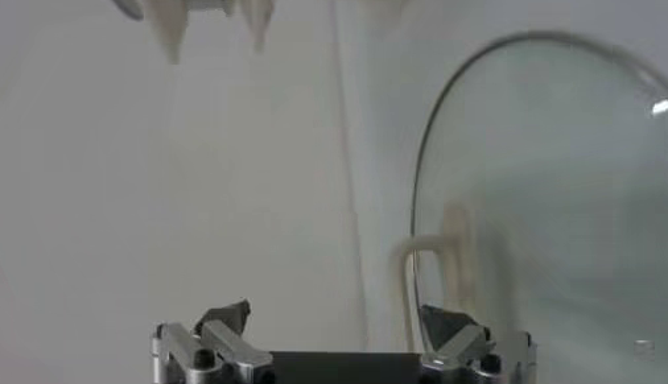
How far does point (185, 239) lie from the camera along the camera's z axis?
23.53 inches

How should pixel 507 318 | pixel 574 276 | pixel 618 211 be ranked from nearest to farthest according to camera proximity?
pixel 618 211 → pixel 574 276 → pixel 507 318

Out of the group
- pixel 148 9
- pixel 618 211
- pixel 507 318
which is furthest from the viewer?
pixel 507 318

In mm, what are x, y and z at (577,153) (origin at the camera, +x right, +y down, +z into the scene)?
(112, -18, 204)

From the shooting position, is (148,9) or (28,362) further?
(28,362)

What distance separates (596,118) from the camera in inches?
7.58

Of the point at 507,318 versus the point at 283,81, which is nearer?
the point at 507,318

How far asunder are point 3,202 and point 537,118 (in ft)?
2.122

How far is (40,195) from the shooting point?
571 millimetres

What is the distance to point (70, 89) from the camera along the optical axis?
1.907 ft

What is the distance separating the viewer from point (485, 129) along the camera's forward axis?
0.274 meters

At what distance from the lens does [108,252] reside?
1.908 feet

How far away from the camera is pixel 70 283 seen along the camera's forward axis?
573 millimetres

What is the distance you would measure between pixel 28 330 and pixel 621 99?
69.2cm

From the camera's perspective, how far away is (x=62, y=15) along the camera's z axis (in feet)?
1.912

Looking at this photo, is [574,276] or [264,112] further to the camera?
[264,112]

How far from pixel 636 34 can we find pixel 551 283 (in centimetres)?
12.3

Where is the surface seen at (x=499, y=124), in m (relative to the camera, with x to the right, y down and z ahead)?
(0.097, -0.039, 0.260)

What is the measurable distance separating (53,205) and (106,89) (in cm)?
17.4

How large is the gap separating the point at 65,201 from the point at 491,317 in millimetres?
556

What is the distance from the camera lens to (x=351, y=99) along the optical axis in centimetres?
56.6

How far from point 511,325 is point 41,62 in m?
0.647

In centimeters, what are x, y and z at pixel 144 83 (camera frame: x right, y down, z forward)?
(-26.4, -15.0, 59.6)
